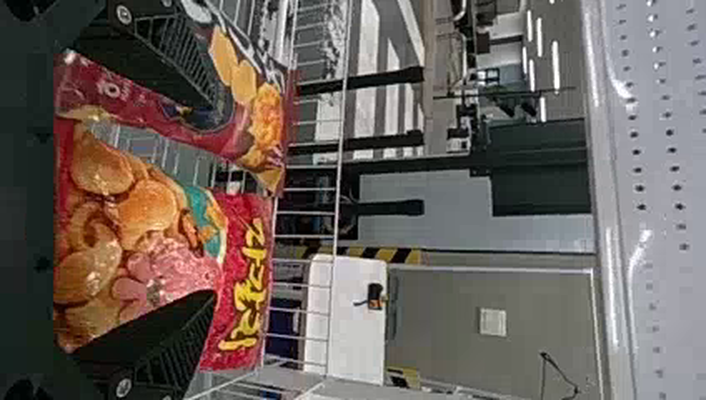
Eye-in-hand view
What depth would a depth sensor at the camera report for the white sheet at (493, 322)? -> 1794 mm
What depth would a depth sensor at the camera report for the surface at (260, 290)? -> 322 mm
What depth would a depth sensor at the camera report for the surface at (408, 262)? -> 1981 mm
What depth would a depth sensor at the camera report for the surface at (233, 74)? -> 283 mm
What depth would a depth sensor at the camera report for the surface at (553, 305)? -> 1713 mm
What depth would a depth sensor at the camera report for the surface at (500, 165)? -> 1214 mm
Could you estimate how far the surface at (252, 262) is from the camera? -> 311 mm
